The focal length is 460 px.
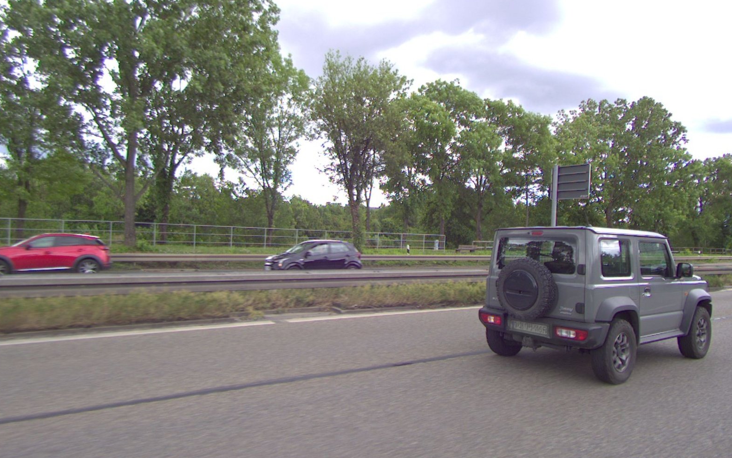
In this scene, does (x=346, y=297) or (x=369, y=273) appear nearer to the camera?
(x=346, y=297)

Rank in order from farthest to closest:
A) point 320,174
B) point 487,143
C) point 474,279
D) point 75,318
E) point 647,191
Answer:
point 647,191, point 487,143, point 320,174, point 75,318, point 474,279

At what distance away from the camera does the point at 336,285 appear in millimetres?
10449

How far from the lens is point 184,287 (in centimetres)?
810

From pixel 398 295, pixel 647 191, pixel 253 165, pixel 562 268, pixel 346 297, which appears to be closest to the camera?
pixel 562 268

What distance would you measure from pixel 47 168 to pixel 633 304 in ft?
89.3

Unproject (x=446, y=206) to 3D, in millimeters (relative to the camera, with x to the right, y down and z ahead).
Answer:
(6943, -1868, 40349)

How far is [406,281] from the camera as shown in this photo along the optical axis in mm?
10911

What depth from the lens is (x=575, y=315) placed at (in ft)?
15.8

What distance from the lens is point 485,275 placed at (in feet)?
14.9

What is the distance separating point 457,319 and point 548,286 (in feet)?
3.15

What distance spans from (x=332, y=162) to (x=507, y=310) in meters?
23.1

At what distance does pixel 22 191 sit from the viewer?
23.5 m

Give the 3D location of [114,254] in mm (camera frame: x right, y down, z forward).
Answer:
(-8961, 861, 15889)

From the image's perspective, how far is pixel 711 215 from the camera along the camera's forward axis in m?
71.6

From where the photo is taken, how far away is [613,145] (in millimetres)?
55585

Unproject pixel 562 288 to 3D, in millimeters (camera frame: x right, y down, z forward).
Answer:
(1933, 566, 4604)

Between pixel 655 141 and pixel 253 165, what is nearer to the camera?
pixel 253 165

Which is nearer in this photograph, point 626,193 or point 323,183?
point 323,183

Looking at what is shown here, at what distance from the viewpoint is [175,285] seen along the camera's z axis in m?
8.20

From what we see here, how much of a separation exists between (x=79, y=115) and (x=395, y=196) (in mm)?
24013

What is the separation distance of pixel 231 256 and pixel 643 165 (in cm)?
4897

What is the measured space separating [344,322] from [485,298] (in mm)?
3862
